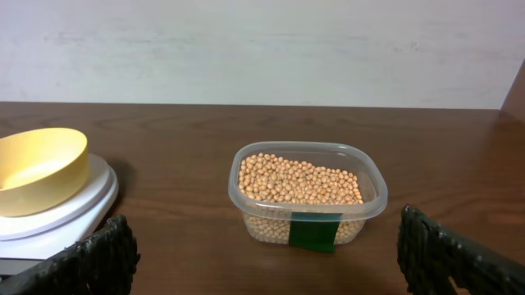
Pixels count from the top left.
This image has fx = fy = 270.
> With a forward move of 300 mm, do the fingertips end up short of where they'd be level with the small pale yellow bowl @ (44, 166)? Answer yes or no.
no
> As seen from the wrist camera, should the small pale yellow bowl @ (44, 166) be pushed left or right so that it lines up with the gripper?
right
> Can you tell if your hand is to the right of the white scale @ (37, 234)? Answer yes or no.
yes
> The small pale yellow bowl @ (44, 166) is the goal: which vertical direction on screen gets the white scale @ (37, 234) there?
up
